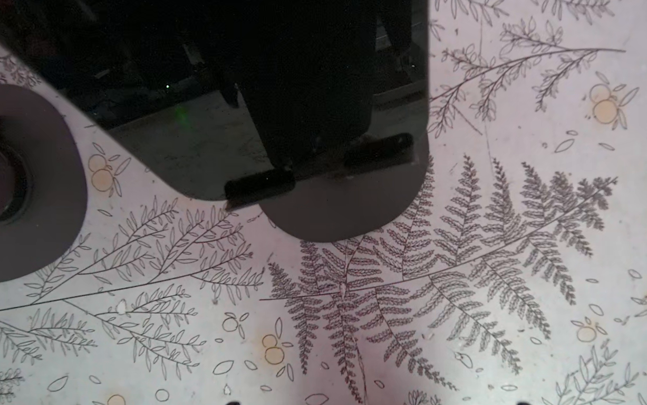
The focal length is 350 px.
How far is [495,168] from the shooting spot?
147 mm

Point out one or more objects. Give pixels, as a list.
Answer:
- phone (134, 51)

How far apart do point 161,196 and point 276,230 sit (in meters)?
0.055

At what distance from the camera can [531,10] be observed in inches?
5.71

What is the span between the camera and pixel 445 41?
0.152 meters

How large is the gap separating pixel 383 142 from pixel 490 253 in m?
0.084

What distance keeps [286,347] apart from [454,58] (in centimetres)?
14.2

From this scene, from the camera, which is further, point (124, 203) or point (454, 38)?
point (124, 203)

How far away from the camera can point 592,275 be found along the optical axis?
0.138 metres

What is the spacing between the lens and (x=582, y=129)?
140 millimetres

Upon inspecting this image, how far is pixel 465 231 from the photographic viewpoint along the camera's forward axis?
149 mm

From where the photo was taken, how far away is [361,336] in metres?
0.158

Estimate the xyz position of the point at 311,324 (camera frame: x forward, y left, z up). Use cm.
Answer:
(16.2, 0.5, -5.2)

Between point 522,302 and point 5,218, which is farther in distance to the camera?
point 5,218

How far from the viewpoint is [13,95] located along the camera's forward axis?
0.629 feet

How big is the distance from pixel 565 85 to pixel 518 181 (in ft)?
0.144

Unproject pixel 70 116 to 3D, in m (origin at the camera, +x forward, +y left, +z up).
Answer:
(0.187, 0.114, 0.037)
